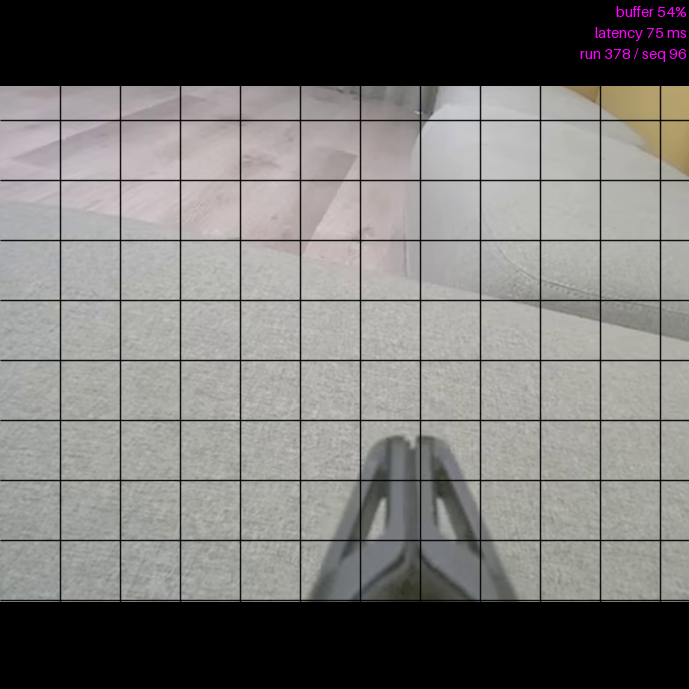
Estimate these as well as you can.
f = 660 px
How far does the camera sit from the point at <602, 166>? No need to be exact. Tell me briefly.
Around 104 centimetres.
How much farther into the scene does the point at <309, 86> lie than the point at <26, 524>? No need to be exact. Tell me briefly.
Something like 322 centimetres.
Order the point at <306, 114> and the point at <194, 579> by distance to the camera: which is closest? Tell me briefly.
The point at <194, 579>, by the look of it.
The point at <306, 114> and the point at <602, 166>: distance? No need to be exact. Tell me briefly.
They're about 196 centimetres apart.
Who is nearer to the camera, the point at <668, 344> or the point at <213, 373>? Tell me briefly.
Should be the point at <213, 373>.
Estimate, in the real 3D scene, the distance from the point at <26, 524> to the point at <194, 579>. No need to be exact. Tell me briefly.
It comes to 5 centimetres.
